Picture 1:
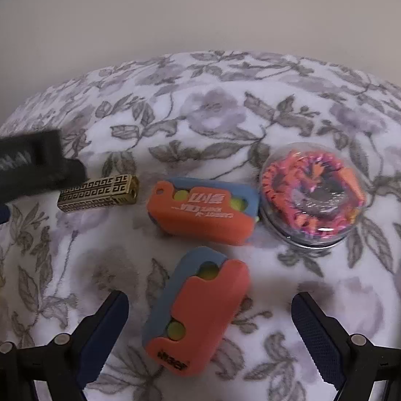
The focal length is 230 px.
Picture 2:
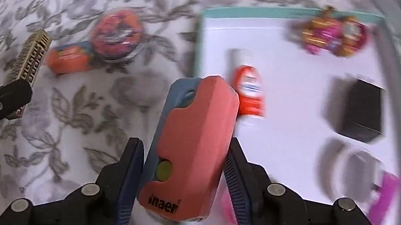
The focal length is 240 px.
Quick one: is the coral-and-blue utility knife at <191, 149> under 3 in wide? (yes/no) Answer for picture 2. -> Yes
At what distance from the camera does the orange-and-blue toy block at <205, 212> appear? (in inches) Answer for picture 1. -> From the lens, the orange-and-blue toy block at <205, 212> is about 5.2 in away.
